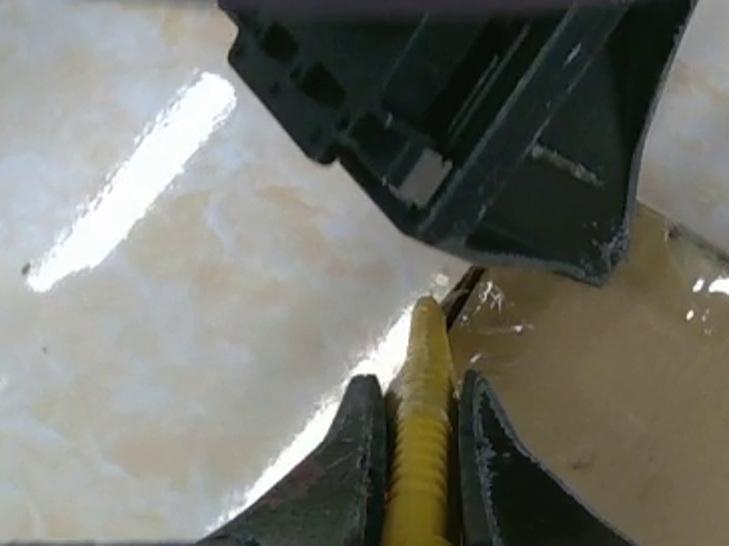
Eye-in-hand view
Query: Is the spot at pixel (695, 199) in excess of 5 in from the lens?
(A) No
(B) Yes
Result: (B)
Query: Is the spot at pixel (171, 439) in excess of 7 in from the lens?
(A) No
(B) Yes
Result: (B)
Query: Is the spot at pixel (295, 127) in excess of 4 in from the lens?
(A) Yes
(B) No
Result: (A)
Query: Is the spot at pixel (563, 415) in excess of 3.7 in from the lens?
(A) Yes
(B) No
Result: (A)
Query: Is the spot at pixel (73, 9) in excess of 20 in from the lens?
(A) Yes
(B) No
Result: (B)
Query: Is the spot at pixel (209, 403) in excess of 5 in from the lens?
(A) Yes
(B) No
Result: (A)
